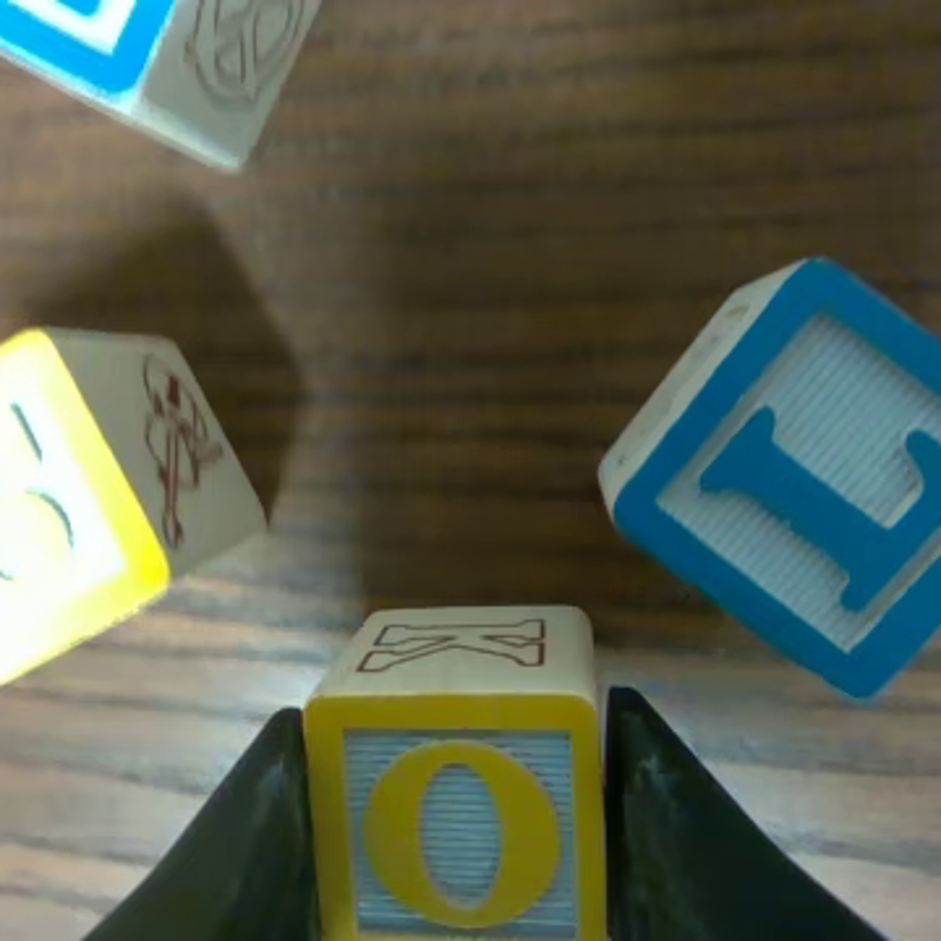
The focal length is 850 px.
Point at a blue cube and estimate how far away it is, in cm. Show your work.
Location: (832, 471)
Endpoints: (730, 609), (937, 340)
Size in the image = sqrt((937 - 730)^2 + (609 - 340)^2) = 339 px
Real size: about 3.0 cm
Depth = focal length * real size / size in the image = 850 * 3.0 / 339 = 7.5 cm
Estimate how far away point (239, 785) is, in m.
0.076
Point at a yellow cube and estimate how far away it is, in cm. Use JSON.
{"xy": [48, 487], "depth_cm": 8.7}
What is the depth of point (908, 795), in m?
0.108
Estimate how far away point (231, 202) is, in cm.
11.2
